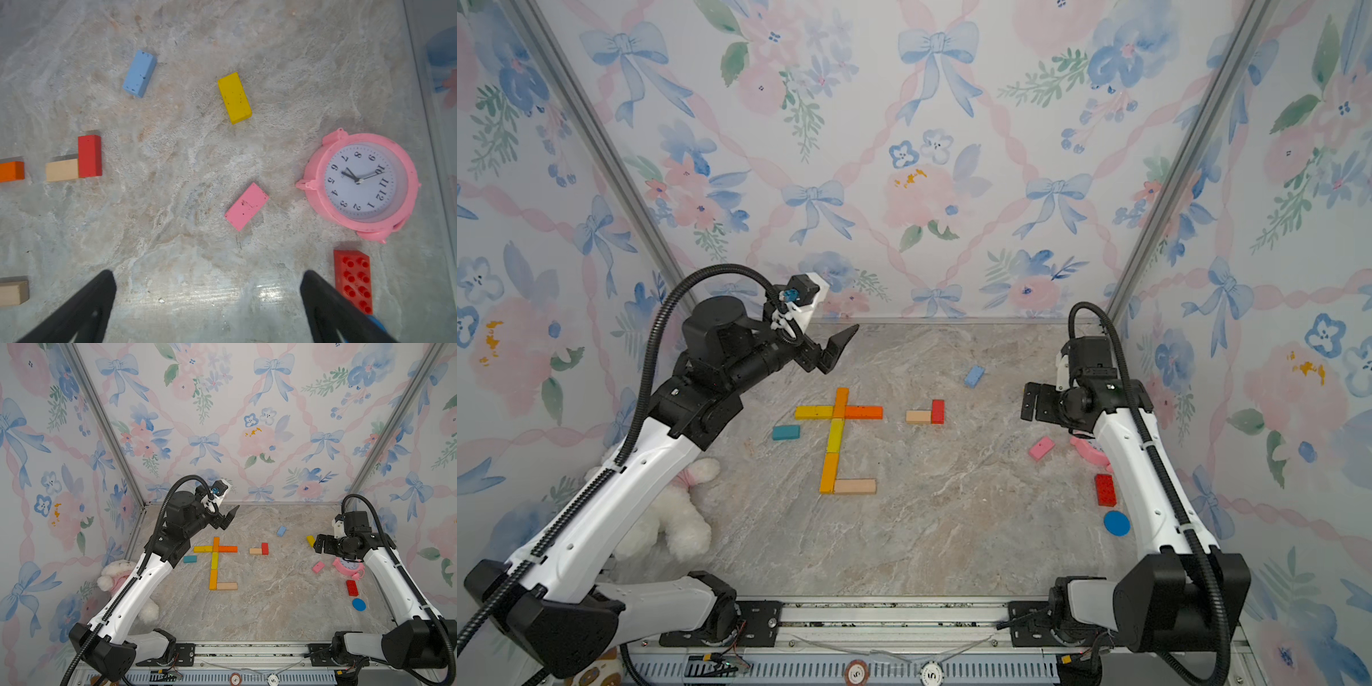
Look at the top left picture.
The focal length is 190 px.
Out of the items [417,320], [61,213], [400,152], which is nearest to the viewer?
[400,152]

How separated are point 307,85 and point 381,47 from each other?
0.107 meters

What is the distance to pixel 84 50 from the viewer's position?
30.4 centimetres

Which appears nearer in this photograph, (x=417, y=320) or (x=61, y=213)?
(x=417, y=320)

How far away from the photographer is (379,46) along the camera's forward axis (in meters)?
0.286

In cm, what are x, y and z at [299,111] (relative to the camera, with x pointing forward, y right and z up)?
(28.6, 10.0, 8.0)

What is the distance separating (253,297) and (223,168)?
0.174 m

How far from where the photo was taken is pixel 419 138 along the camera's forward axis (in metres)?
0.276

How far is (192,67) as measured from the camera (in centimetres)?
29.6

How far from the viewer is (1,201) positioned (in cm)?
29.5

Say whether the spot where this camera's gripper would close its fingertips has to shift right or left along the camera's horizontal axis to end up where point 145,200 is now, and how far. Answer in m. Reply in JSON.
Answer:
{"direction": "left", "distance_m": 0.121}

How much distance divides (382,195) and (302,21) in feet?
0.804

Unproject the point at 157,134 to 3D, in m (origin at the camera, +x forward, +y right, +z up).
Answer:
(0.292, -0.114, 0.055)

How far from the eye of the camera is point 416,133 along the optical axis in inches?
10.88

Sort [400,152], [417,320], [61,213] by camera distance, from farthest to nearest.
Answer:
[61,213], [417,320], [400,152]

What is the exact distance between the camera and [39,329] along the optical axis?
0.184 ft

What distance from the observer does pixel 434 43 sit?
0.289 m

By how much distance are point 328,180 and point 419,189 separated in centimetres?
12.7

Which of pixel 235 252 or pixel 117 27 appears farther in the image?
pixel 117 27

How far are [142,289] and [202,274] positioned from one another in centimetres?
9.5

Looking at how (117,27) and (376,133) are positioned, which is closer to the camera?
(376,133)

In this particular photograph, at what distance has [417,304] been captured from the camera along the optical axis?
0.264 metres

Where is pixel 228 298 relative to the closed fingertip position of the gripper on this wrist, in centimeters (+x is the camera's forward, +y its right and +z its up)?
(18.0, 0.8, -11.7)

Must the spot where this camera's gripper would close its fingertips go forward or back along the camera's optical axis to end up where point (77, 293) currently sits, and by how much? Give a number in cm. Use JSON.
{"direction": "back", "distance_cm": 2.3}

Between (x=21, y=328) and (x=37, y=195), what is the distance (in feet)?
0.673

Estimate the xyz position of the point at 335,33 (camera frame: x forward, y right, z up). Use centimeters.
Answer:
(28.9, 15.0, 18.3)

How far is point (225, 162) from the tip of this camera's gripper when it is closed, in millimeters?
202
